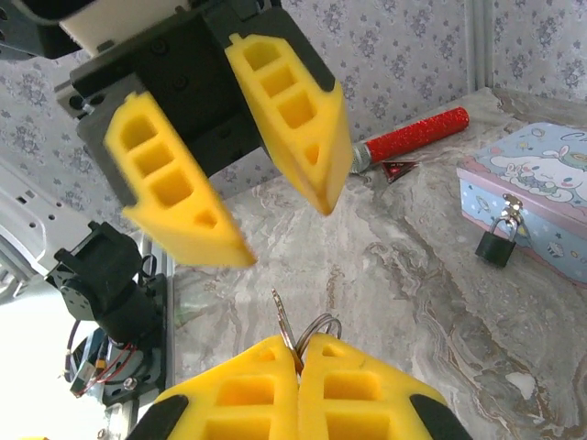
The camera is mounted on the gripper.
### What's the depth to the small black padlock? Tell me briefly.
The depth at the small black padlock is 0.372 m.

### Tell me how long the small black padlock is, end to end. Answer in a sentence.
The real-world length of the small black padlock comes to approximately 0.050 m.

